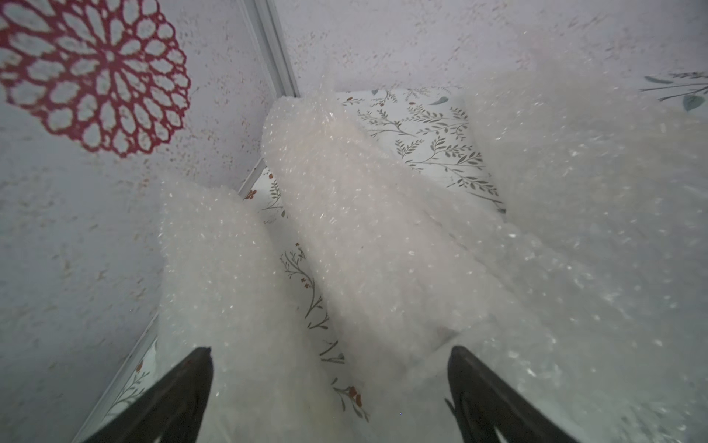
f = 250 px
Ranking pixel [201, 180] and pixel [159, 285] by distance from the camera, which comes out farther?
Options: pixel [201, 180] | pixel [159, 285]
pixel [201, 180]
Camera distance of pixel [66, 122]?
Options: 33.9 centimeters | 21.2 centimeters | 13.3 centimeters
21.2 centimeters
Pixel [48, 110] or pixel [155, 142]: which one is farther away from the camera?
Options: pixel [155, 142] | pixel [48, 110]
pixel [155, 142]
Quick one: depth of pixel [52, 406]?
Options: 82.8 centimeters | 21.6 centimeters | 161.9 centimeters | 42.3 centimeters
21.6 centimeters
